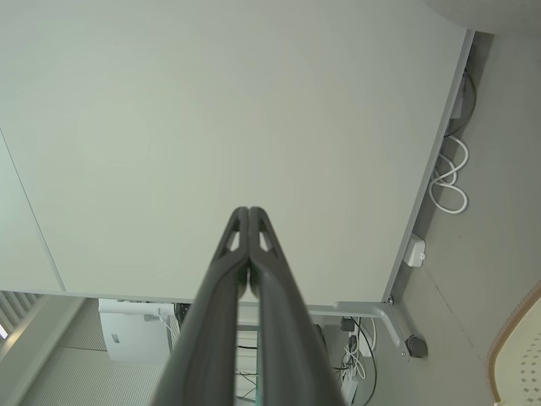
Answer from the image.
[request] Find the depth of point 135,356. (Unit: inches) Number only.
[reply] 50.4
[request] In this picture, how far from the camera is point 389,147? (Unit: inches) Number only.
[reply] 28.6
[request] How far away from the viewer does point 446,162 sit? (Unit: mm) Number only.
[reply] 786
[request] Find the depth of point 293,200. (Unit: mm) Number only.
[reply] 796
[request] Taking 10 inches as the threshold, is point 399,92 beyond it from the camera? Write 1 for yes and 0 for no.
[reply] 1
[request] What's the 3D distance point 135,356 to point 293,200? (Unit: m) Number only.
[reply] 1.145
